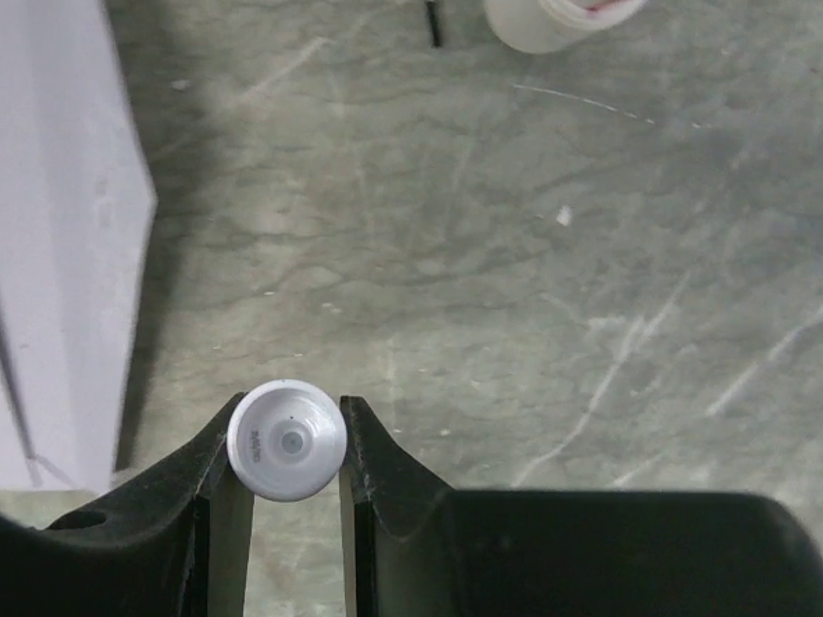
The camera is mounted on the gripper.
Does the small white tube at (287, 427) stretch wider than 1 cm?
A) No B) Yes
B)
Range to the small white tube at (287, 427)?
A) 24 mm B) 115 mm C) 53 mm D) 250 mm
B)
